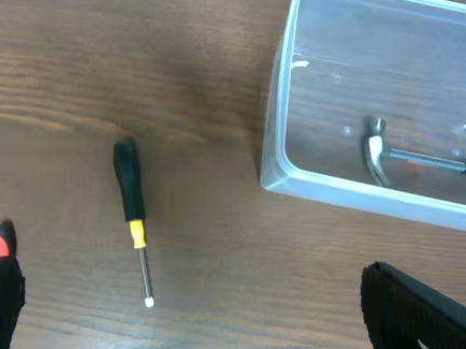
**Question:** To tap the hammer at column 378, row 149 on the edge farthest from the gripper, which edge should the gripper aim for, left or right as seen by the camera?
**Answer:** Right.

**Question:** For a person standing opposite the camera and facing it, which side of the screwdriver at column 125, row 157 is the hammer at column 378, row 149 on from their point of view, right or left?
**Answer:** Left.

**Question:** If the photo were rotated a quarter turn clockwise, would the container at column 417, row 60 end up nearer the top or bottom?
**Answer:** Bottom.

